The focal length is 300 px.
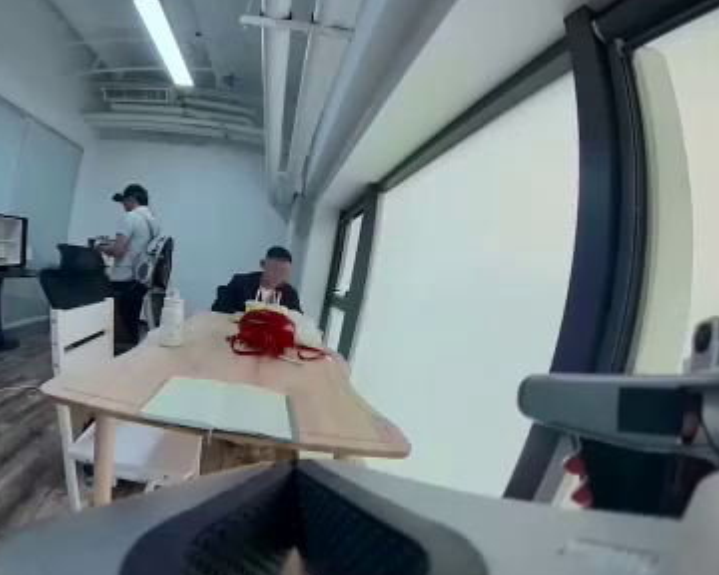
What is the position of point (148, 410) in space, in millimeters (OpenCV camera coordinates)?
(-372, 226, 430)

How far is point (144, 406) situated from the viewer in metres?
0.438

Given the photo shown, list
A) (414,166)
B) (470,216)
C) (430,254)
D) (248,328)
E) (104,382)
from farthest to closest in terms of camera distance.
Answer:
(414,166) > (430,254) > (470,216) > (248,328) > (104,382)

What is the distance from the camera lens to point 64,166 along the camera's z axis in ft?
8.168

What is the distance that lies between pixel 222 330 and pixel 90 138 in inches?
158.86

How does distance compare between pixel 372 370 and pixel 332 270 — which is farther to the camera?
pixel 332 270

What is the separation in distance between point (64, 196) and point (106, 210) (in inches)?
23.45

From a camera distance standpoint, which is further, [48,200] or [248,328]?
[48,200]

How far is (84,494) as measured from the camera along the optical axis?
0.734m

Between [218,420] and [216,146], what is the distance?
13.063 feet

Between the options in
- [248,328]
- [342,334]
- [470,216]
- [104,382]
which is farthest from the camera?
[342,334]

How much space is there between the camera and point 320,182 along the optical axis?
274.5 cm

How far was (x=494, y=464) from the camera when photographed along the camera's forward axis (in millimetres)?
794

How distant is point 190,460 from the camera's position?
735 millimetres

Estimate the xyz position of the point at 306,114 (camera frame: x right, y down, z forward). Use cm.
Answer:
(-26.3, -99.6, 159.4)

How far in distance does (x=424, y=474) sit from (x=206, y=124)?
388.6 cm

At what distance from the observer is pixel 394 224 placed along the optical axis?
1851 mm

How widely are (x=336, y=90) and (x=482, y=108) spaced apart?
34.90 inches

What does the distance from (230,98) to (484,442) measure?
12.968 feet

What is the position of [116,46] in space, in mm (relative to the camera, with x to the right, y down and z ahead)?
(-2417, -2736, 2102)

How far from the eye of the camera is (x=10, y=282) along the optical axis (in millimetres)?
1813

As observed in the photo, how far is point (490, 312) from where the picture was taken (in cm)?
97.4
